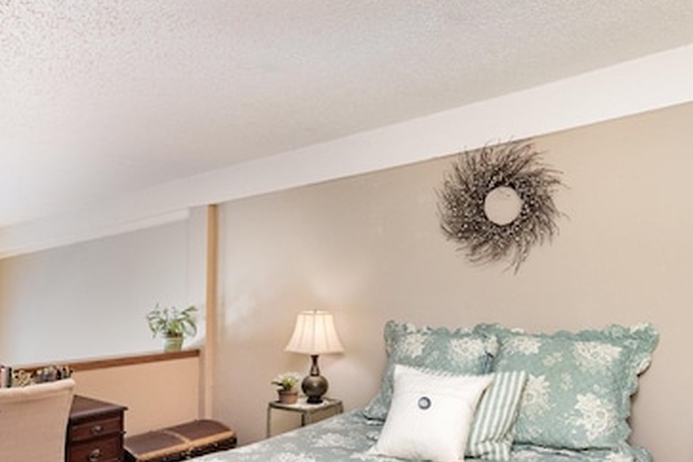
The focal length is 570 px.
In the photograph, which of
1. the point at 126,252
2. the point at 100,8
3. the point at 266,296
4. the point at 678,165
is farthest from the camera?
the point at 126,252

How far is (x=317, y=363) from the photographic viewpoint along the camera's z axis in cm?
366

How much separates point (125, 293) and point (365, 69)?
3.86 meters

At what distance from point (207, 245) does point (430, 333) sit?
7.42 feet

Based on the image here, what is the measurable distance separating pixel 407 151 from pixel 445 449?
6.06 feet

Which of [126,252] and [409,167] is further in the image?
[126,252]

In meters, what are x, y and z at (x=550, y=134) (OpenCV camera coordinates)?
(1.02, -0.47, 2.91)

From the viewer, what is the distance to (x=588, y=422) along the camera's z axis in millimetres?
2254

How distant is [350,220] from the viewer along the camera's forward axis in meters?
3.67

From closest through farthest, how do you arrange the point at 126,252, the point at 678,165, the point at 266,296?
the point at 678,165 < the point at 266,296 < the point at 126,252

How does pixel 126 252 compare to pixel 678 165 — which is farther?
pixel 126 252

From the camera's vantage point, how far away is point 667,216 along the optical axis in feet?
8.31

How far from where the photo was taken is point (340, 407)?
354 centimetres

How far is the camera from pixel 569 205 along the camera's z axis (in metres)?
2.81

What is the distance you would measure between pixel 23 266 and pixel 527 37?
6.73m

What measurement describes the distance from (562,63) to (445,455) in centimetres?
183

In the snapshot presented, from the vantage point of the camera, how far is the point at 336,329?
365cm

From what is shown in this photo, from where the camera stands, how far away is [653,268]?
2.54 m

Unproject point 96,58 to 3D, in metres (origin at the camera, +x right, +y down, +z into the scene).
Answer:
(-1.11, -0.76, 2.55)

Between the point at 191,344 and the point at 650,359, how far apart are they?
131 inches

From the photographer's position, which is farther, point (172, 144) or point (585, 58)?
point (172, 144)

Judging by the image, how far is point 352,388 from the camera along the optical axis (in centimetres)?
354

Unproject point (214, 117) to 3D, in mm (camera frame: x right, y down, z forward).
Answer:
(-775, -656, 3366)
